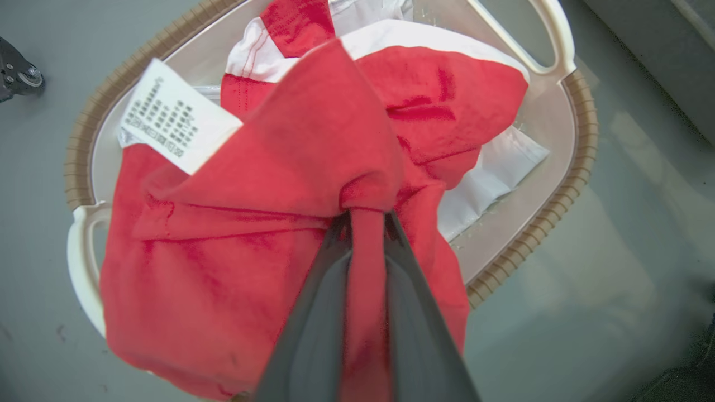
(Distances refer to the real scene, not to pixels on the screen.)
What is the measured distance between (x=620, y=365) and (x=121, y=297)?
459 millimetres

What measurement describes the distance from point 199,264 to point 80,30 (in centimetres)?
42.0

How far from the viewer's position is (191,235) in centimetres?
9.8

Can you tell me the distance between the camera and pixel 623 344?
29.2 cm

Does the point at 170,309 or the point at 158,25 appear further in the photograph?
the point at 158,25

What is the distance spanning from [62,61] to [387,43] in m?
0.401

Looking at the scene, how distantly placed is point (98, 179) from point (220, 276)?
0.412 feet

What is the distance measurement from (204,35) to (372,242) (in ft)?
0.594

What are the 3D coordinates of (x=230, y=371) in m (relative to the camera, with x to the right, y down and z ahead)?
(-0.042, 0.059, 0.087)

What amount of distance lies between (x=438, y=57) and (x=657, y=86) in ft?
1.257

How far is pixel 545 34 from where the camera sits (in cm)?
16.6

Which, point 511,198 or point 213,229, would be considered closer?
point 213,229

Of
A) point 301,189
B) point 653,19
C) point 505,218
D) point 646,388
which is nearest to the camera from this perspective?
point 301,189

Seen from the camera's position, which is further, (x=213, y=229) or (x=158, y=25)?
(x=158, y=25)

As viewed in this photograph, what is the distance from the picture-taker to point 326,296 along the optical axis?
0.219 ft

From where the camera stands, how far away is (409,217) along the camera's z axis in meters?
0.095

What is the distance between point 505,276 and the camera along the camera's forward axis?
0.488 ft

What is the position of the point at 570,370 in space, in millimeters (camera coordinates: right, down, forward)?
(233, 199, 287)

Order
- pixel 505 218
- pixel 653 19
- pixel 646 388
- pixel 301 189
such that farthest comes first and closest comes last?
pixel 646 388 → pixel 653 19 → pixel 505 218 → pixel 301 189

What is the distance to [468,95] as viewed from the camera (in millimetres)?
159

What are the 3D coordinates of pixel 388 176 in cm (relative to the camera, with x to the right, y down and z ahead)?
(0.9, -0.4, 8.0)

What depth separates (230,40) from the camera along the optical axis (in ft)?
0.603

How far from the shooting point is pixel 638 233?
1.020 feet
